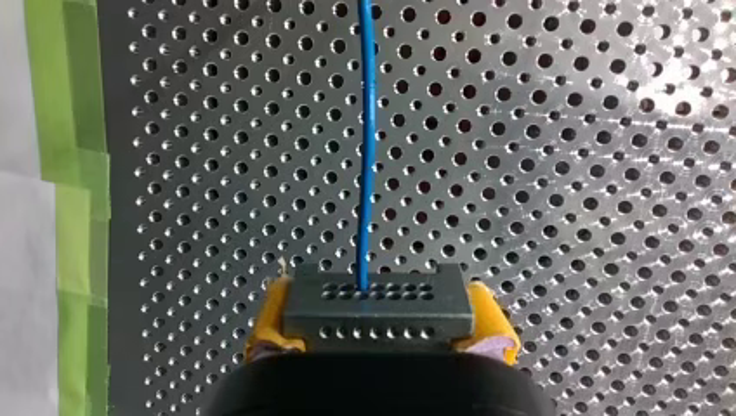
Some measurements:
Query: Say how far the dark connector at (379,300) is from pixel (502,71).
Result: 9.1 in
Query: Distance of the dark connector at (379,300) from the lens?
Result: 4.4 in
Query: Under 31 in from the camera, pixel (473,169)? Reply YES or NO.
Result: YES
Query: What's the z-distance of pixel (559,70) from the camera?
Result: 11.8 in
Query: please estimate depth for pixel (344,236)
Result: 13.6 in
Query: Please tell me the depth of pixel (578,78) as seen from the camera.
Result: 11.8 in
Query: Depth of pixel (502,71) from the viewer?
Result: 12.0 in
